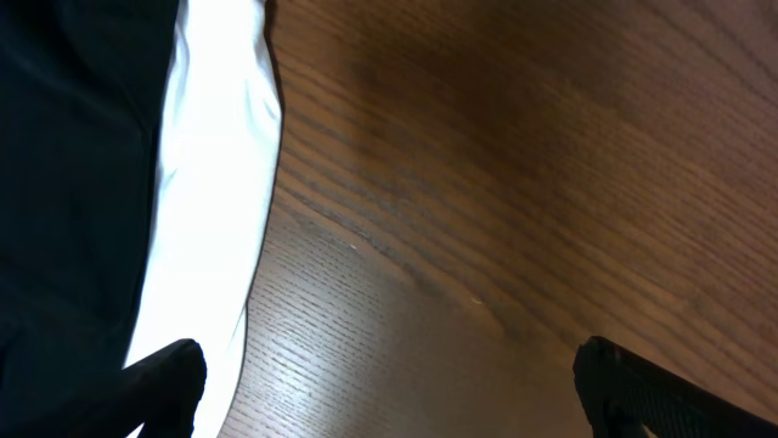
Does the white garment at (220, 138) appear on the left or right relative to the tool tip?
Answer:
left
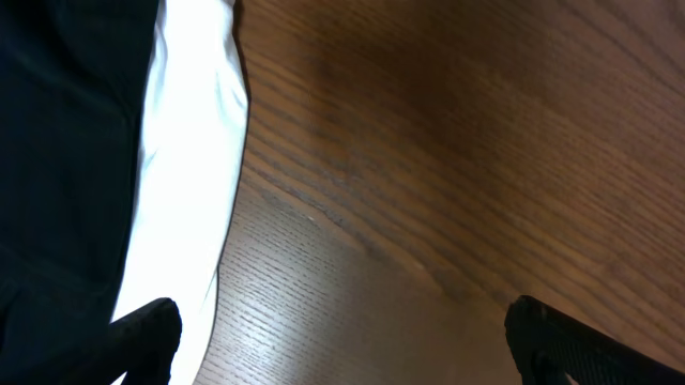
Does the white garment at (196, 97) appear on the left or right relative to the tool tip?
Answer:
left
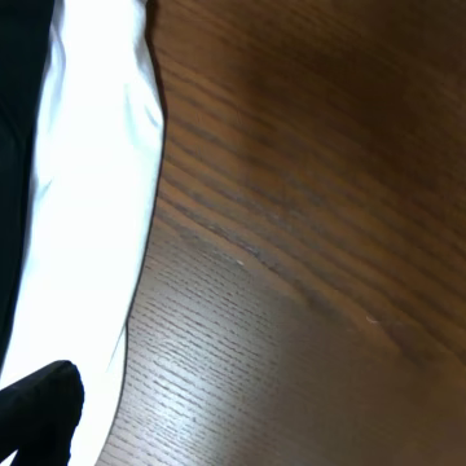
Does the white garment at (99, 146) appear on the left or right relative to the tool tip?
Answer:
left
